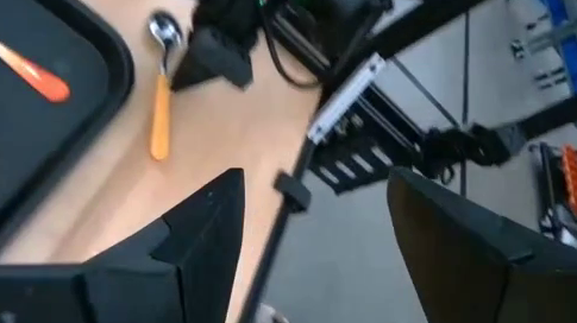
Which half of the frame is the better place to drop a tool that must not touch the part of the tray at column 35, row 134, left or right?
Right.
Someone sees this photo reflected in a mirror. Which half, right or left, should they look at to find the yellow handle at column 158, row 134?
Right.
